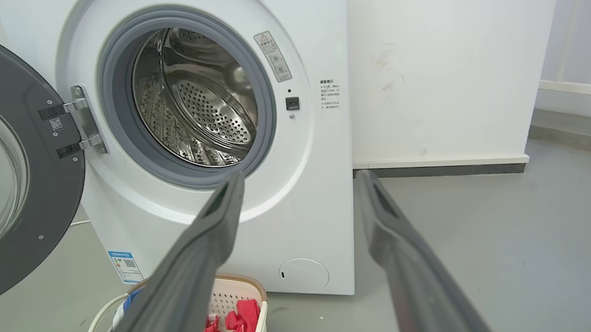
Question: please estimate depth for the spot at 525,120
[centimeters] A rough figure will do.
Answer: around 99 cm

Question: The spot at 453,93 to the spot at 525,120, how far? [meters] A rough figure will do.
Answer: around 0.28 m

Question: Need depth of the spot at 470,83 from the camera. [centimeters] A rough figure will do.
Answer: around 96 cm

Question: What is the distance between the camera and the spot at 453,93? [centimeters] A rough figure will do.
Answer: around 99 cm

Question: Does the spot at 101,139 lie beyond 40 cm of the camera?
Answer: yes

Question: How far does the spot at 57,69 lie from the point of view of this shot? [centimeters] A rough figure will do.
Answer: around 51 cm

